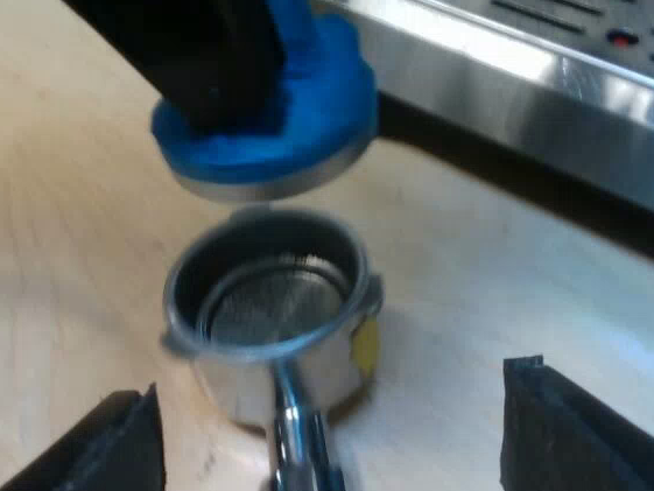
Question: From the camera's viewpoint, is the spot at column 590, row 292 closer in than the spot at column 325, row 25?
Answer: no

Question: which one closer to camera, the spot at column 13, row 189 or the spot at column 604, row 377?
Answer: the spot at column 604, row 377

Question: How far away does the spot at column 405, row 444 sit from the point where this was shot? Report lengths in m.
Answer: 0.210 meters

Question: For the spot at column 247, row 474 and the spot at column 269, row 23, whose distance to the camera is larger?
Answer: the spot at column 247, row 474

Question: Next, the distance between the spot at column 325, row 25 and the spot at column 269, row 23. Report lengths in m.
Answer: 0.022 meters

